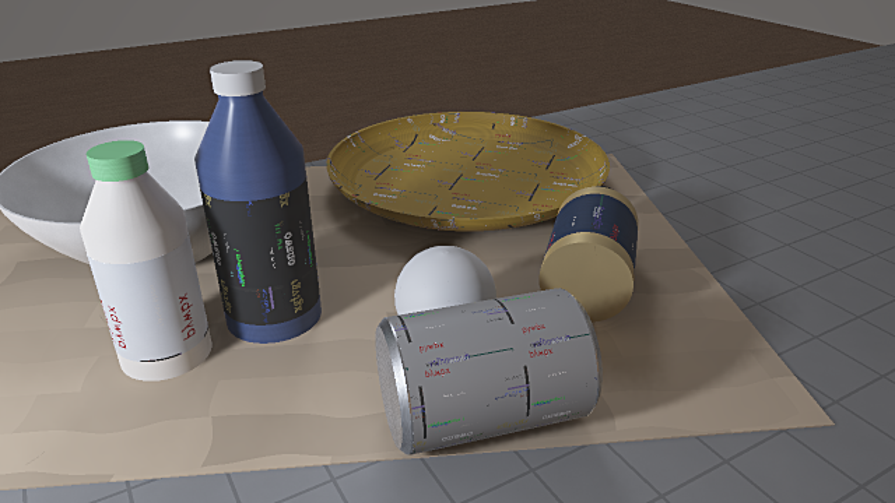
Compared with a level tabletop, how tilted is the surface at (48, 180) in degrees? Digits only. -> 58
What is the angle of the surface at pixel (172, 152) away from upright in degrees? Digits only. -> 33
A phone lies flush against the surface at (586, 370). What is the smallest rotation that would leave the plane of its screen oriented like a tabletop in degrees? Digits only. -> 67
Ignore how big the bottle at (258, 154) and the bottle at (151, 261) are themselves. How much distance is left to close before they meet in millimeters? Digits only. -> 14
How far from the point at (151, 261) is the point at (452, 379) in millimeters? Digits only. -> 189
